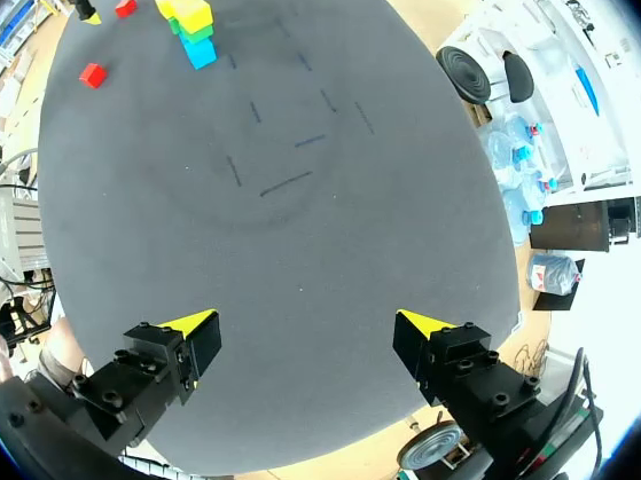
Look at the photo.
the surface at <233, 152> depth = 234 mm
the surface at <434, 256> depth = 272 mm
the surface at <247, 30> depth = 228 mm
